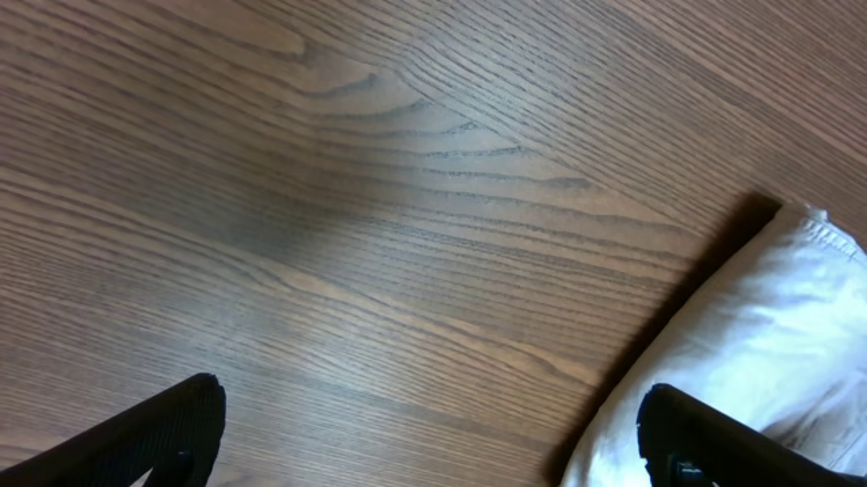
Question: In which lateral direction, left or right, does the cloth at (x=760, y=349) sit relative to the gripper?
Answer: right

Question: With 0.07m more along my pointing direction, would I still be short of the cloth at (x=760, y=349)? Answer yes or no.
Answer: Yes

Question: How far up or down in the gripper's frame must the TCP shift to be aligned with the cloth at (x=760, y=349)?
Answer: Down: 0.125m

